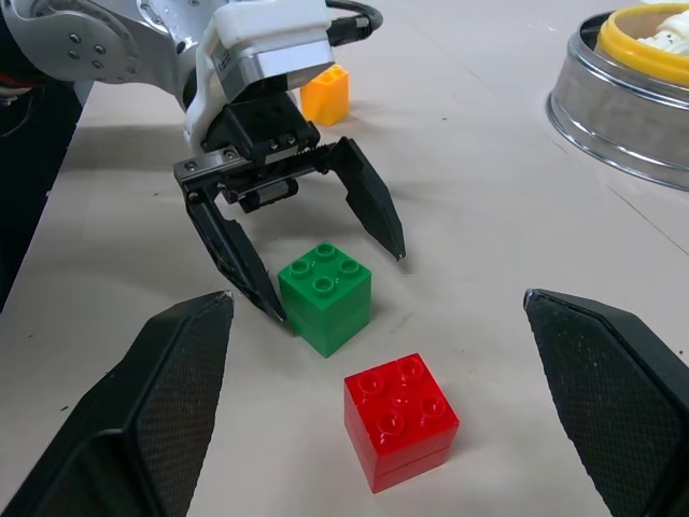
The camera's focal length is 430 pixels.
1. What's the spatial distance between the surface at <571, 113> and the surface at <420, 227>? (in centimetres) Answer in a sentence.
The Euclidean distance from the surface at <571, 113> to the surface at <420, 227> measures 19 centimetres.
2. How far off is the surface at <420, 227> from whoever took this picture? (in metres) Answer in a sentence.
The z-distance from the camera to the surface at <420, 227> is 0.26 metres.
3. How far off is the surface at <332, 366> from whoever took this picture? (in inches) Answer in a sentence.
The surface at <332, 366> is at a depth of 8 inches.
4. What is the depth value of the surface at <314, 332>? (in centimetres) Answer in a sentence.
The surface at <314, 332> has a depth from the camera of 19 centimetres.
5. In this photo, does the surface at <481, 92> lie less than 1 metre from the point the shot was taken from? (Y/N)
Y
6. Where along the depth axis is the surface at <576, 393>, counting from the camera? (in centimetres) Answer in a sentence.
The surface at <576, 393> has a depth from the camera of 8 centimetres.
